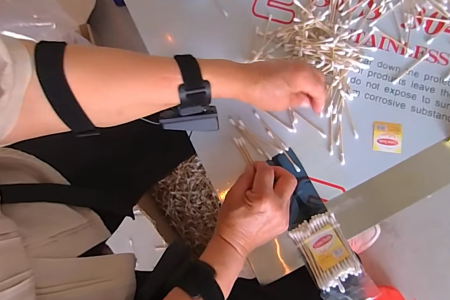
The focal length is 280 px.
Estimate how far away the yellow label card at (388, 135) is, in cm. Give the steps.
Opposite edges: (387, 122), (387, 152)
True size ≈ 4.3 cm
Apparent size = 152 − 122 = 30 px
Distance = focal length × true size / apparent size = 280 × 4.3 / 30 = 40.1 cm
